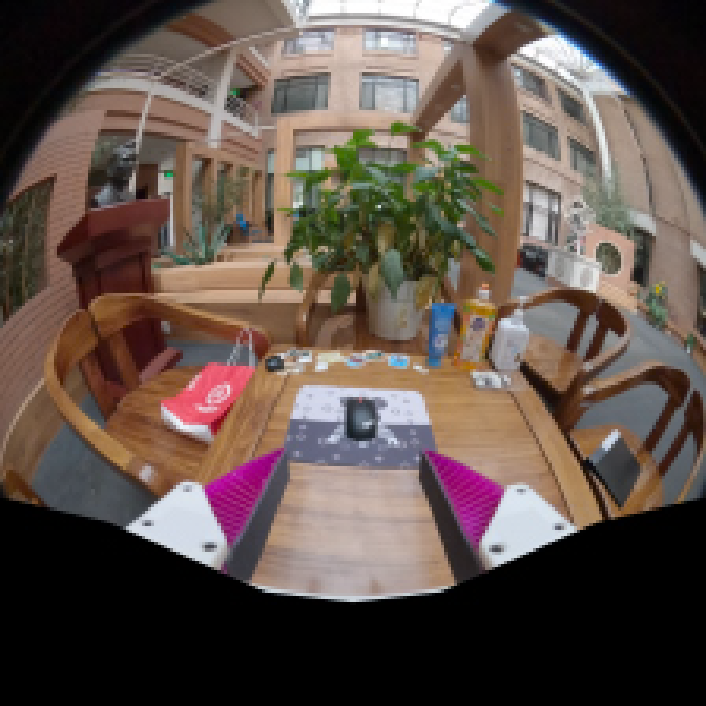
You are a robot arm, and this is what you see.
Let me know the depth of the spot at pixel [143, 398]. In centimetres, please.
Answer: 74 centimetres
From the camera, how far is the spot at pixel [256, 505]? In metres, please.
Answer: 0.10 metres
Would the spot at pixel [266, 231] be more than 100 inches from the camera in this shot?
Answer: Yes
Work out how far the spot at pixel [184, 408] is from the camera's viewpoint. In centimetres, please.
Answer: 63 centimetres
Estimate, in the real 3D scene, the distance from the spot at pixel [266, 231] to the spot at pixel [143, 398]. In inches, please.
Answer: 259 inches
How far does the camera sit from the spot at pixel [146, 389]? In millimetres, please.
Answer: 783 millimetres
